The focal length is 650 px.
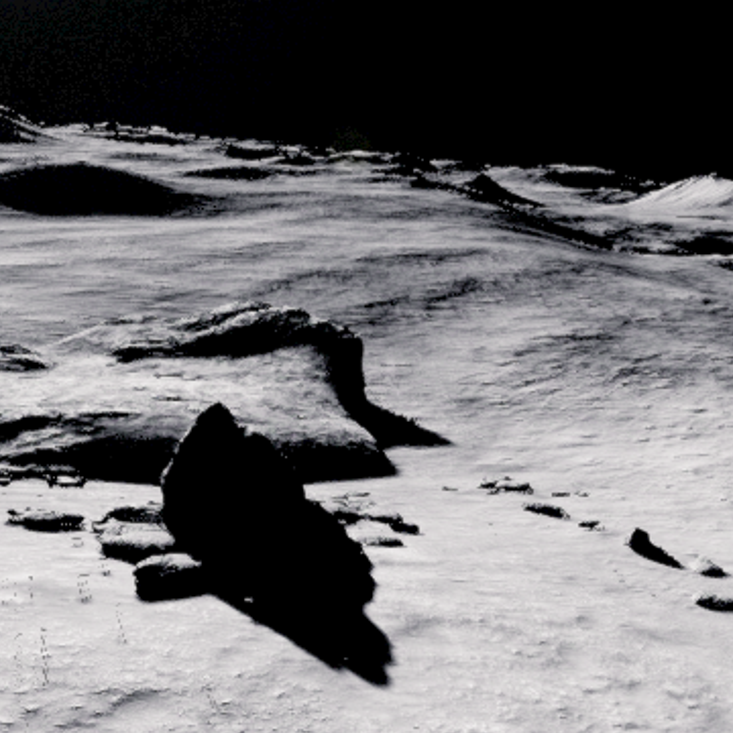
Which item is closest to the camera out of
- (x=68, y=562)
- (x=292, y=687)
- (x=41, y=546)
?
(x=292, y=687)

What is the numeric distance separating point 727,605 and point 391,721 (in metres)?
8.61

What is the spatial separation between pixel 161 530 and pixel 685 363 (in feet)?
152

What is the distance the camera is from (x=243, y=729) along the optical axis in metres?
7.23

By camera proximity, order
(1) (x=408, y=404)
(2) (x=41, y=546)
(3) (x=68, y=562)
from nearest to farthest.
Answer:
(3) (x=68, y=562), (2) (x=41, y=546), (1) (x=408, y=404)

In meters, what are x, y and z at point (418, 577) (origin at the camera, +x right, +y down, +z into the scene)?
(1.08, 3.88, 12.88)

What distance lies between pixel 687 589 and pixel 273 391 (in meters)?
22.1

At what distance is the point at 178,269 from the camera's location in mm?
78692

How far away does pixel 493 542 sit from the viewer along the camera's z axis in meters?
16.4

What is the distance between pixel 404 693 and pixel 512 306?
6064 cm

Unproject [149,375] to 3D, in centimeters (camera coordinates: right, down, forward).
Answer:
(-1066, 22, 3510)

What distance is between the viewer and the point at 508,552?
15521mm

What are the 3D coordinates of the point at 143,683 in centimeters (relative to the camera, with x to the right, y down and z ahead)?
(-228, 329, 786)

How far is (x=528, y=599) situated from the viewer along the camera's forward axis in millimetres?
12094

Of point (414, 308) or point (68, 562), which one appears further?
point (414, 308)

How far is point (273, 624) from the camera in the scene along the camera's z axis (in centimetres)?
973

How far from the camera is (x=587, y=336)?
2218 inches

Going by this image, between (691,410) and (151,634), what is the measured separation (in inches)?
1450

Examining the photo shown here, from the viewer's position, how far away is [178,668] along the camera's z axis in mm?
8218

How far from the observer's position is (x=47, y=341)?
48.7 metres

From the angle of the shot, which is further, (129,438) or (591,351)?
(591,351)

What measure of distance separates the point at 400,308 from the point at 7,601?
56949 millimetres

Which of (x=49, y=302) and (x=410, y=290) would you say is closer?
(x=49, y=302)
